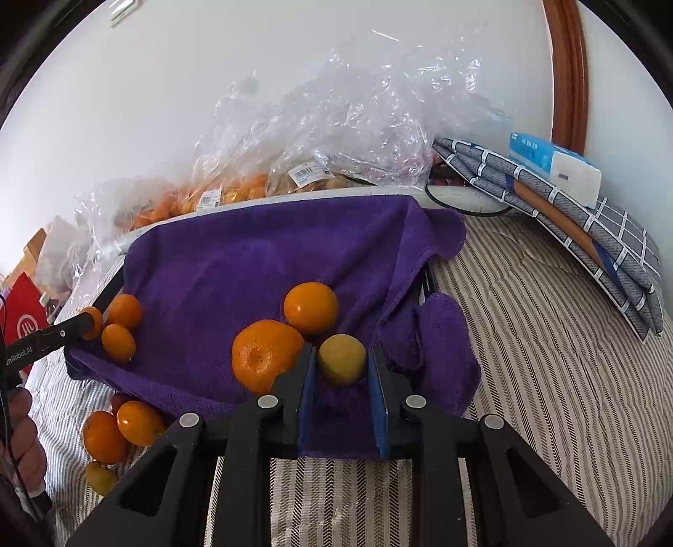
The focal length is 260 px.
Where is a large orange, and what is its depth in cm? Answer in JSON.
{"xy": [265, 356], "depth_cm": 12.0}
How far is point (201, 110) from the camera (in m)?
0.318
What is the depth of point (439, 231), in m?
0.215
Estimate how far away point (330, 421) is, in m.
0.119
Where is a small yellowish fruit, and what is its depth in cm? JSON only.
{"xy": [341, 360], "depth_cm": 11.1}
